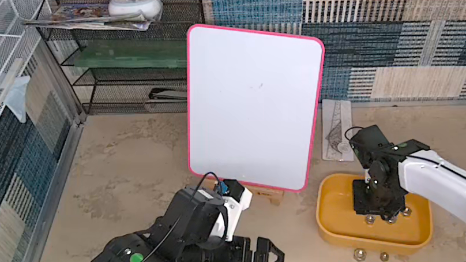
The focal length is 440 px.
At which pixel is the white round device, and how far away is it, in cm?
(143, 4), 90.3 cm
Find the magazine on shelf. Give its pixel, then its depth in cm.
(83, 17), 93.3 cm
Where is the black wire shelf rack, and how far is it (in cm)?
(123, 46), 108.4 cm
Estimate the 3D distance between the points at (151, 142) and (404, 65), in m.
0.704
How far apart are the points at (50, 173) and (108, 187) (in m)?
0.189
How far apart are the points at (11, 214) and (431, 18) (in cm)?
107.3
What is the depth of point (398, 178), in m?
0.704
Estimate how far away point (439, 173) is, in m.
0.634
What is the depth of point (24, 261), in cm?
100.1
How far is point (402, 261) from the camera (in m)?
0.943
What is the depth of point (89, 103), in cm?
113.1
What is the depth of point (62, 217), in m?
1.017
